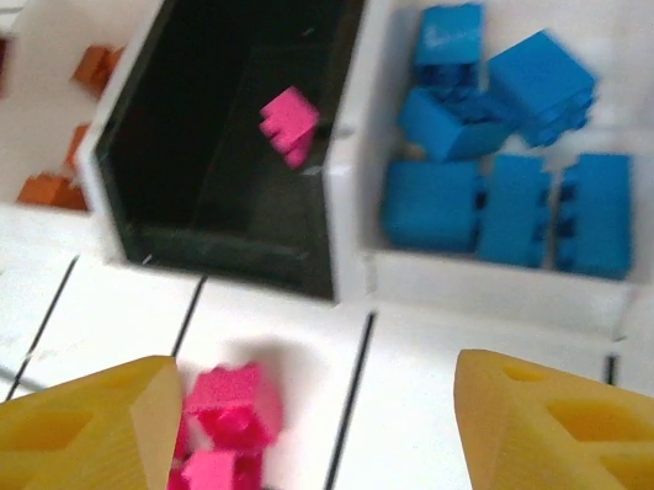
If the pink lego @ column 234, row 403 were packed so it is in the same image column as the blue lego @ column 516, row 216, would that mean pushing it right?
yes

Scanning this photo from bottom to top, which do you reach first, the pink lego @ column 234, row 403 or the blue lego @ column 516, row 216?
the pink lego

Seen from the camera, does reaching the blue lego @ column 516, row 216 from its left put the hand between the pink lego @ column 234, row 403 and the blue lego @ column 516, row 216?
yes

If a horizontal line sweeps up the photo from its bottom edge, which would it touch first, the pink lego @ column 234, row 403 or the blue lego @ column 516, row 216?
the pink lego

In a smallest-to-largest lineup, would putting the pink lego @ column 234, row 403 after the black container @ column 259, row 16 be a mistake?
yes

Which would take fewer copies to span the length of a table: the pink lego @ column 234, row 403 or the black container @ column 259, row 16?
the black container

